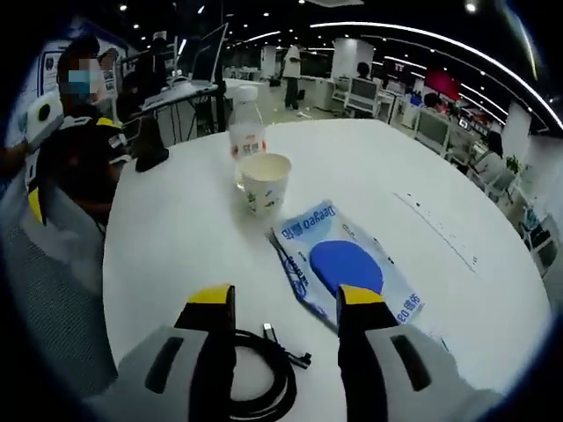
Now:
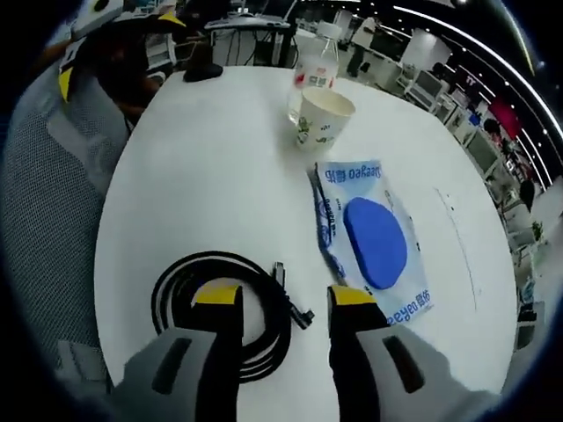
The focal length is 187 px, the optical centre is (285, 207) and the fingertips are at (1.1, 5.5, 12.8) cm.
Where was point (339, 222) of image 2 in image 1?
[308, 272]
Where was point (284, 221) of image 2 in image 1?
[259, 287]
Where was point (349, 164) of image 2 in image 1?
[301, 217]
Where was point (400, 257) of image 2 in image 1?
[375, 278]
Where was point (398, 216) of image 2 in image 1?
[363, 243]
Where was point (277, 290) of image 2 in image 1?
[273, 346]
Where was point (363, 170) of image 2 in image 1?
[316, 216]
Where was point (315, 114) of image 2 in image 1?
[256, 186]
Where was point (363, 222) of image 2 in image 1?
[330, 263]
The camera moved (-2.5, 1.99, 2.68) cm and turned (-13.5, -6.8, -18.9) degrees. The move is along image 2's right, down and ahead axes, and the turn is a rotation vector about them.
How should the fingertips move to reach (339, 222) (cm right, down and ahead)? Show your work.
Same point in image 1: (308, 272)
Lens distortion: too large to triangulate
Depth by eye ~ 19.7 cm
Right of the camera ~ 6.0 cm
Down from the camera ~ 1.7 cm
From the fingertips = (right, down, depth) - fingertips = (6.0, 1.7, 19.7) - (1.1, 5.5, 12.8) = (4.9, -3.8, 6.9) cm
Between the fingers? no
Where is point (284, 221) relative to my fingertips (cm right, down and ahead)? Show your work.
Same point in image 1: (259, 287)
Lens distortion: too large to triangulate
Depth by eye ~ 19.4 cm
Right of the camera = (x - centre x) * depth / focal length = (284 - 285) * 19.4 / 187 = -0.1 cm
Down from the camera = (y - centre y) * depth / focal length = (221 - 207) * 19.4 / 187 = 1.5 cm
From the fingertips = (right, down, depth) - fingertips = (-0.1, 1.5, 19.4) - (1.1, 5.5, 12.8) = (-1.2, -4.0, 6.6) cm
Between the fingers? no
